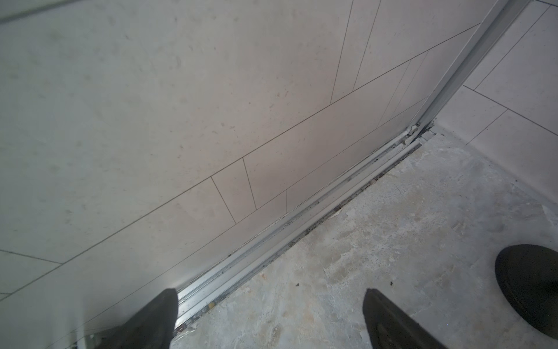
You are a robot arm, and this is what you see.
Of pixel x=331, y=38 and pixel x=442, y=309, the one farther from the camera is pixel x=442, y=309.
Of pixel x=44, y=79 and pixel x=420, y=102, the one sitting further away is pixel x=420, y=102.
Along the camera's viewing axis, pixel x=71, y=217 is 130 mm out.
